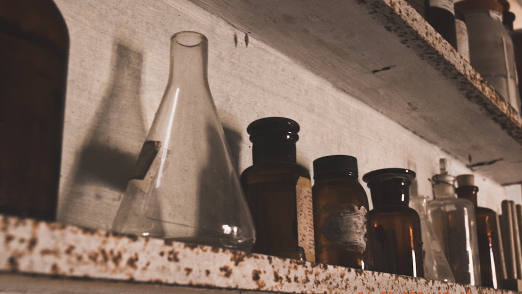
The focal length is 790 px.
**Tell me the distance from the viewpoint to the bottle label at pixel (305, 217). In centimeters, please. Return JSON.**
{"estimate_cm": 74.4}

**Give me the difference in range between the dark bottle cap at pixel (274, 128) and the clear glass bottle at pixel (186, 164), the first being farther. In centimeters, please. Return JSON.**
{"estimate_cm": 10.2}

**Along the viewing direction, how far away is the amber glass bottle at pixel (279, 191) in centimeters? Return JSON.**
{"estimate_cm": 74.2}

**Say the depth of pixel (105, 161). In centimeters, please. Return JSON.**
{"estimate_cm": 71.5}

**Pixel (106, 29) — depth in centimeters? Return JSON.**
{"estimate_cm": 74.9}

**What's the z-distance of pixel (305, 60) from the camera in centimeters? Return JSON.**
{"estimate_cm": 98.2}

